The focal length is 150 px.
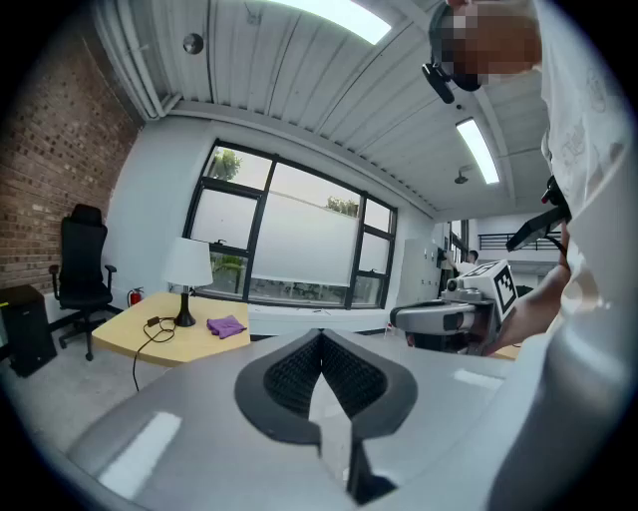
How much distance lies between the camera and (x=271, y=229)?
2026mm

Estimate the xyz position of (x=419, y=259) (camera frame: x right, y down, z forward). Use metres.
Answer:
(1.833, 0.097, 2.415)

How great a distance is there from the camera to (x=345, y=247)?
8.003 feet

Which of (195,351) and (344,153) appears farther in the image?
(344,153)

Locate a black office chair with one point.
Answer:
[84, 279]

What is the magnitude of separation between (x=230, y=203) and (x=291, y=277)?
1349 millimetres

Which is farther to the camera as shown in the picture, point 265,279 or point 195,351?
point 265,279

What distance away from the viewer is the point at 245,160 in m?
1.897

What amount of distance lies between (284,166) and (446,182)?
2.878 metres

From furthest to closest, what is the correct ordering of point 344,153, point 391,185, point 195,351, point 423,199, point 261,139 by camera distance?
point 423,199 > point 391,185 > point 344,153 > point 261,139 > point 195,351

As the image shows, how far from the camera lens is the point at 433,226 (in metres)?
2.911

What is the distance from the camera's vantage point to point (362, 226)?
99.91 inches

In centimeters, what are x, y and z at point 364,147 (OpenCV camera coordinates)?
(69.3, -160.2, 190.4)

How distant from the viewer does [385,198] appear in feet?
8.786

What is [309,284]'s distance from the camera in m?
2.254

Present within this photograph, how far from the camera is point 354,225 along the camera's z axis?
8.242ft

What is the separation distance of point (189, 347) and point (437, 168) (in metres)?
3.344

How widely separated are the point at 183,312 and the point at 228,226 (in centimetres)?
157.5
